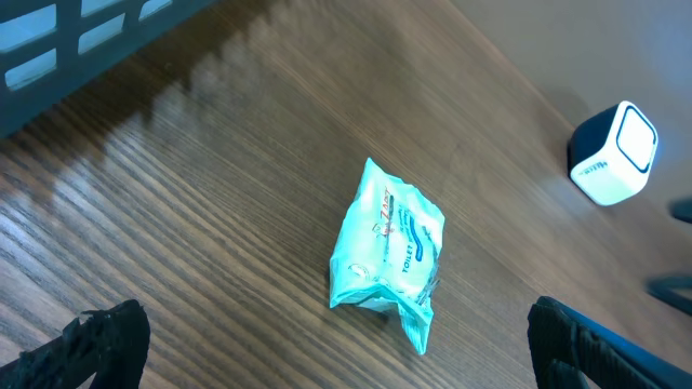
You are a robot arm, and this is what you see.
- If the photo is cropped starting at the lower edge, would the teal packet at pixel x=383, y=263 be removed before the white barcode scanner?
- yes
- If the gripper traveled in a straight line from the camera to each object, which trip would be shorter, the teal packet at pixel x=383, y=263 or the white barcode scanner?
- the teal packet
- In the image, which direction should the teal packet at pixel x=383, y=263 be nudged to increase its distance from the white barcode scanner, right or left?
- left
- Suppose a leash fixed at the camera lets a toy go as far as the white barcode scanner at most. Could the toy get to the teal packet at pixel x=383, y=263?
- yes
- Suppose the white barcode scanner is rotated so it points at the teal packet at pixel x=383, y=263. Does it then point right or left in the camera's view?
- left
